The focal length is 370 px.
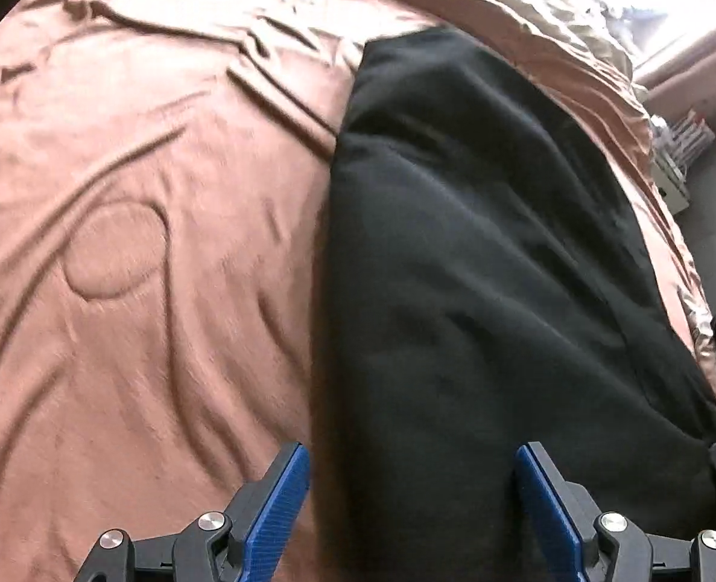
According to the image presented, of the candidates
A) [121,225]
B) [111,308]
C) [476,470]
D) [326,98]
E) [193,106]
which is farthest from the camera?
[326,98]

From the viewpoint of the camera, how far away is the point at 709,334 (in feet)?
1.178

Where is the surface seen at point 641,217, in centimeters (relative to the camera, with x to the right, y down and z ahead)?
(45.3, -14.1, 47.3)

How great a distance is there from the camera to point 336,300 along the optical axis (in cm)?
14.9

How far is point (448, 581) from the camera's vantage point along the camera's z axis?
93 millimetres

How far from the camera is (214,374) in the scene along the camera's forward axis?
13.8 centimetres

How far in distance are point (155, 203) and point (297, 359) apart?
4.31 inches

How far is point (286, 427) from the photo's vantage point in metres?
0.139

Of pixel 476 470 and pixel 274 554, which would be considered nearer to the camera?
pixel 274 554

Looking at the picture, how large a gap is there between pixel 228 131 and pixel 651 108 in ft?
5.555

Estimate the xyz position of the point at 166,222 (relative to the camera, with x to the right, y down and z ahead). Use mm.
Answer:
(-94, -36, 163)

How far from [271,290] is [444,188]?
0.095 m

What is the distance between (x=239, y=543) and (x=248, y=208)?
0.517 feet

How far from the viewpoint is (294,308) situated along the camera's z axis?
0.540 ft

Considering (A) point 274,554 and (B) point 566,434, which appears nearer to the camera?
(A) point 274,554

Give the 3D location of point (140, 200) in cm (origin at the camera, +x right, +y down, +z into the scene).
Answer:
(-11.3, -5.0, 16.6)

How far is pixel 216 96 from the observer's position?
222 millimetres

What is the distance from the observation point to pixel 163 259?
0.507 feet

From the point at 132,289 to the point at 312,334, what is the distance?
85 mm

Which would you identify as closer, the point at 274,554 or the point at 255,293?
the point at 274,554

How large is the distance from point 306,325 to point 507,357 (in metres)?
0.086

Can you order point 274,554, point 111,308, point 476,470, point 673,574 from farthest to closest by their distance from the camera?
point 111,308 > point 476,470 > point 274,554 > point 673,574

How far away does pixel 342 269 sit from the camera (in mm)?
152
